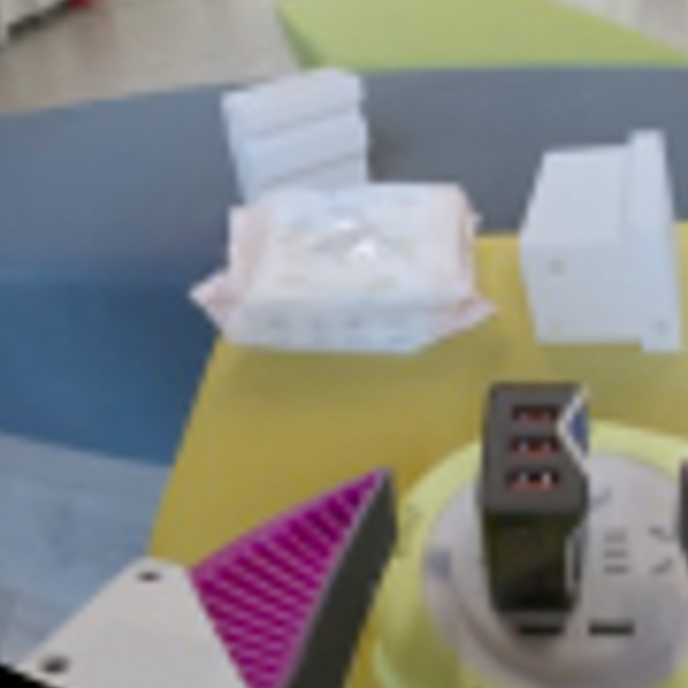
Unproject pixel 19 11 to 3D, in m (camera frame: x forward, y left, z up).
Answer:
(3.795, 2.416, 2.063)

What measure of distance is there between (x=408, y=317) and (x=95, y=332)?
0.408 metres

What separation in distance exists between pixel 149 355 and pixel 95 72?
2649 mm

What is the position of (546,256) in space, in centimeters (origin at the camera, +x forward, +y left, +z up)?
(29.9, -9.3, 4.0)

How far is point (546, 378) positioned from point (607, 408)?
35 millimetres

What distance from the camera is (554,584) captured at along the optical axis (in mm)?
169

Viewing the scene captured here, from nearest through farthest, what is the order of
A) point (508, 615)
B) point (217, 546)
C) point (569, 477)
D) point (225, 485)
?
point (569, 477) → point (508, 615) → point (217, 546) → point (225, 485)

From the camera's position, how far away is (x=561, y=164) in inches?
13.56

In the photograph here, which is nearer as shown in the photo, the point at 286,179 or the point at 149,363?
the point at 286,179

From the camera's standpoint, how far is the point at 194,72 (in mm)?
2465

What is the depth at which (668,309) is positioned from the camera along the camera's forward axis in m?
0.294

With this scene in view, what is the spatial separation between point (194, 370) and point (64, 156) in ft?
1.236

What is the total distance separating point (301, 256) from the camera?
1.185ft

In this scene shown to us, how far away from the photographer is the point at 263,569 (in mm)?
122

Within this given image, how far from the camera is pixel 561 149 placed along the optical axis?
0.591m

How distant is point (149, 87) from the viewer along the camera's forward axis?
2.430 metres

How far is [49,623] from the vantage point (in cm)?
70.1

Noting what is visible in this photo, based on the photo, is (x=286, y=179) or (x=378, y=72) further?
(x=378, y=72)

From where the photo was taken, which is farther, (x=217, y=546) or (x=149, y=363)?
(x=149, y=363)

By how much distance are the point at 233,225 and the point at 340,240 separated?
76 mm

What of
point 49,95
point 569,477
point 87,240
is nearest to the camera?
point 569,477

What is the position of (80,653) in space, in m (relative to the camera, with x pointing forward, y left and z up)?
(0.090, 0.045, -0.050)

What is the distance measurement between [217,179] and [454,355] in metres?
0.404
